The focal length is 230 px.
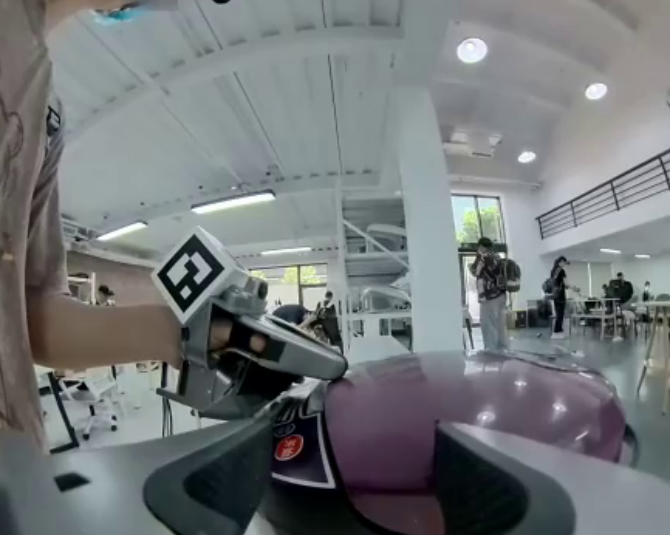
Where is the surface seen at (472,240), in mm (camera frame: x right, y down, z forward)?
(4265, -962, 6687)

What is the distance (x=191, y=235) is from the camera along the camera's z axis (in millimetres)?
200

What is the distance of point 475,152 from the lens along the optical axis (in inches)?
215.89

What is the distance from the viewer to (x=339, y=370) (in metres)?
0.195

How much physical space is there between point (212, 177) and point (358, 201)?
2353 mm

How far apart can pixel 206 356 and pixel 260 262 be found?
261.62 inches

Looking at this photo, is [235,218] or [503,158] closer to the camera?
[235,218]

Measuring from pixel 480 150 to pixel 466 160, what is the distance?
2.631 ft

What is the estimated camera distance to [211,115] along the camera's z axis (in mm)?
1990

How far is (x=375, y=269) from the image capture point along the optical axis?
214.6 cm

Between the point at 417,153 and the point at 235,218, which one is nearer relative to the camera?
the point at 417,153

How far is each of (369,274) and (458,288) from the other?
120.9cm

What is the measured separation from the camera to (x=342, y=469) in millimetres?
99

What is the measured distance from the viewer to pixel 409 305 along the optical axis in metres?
1.899

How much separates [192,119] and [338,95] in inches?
54.72

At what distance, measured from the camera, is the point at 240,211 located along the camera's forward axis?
13.495 feet

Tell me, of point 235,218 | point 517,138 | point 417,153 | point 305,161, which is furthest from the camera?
point 517,138

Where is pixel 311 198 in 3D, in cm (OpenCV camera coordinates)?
(-38.9, -115.2, 391.9)

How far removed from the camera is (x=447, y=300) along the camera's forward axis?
1258mm

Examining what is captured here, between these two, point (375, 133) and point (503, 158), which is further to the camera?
point (503, 158)

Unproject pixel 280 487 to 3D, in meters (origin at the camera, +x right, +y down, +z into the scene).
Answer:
(-0.035, 0.126, 0.099)

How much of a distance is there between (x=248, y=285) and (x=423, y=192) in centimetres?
141.8

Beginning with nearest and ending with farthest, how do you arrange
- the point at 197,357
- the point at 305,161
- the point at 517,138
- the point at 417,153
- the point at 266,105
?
the point at 197,357 → the point at 417,153 → the point at 266,105 → the point at 305,161 → the point at 517,138
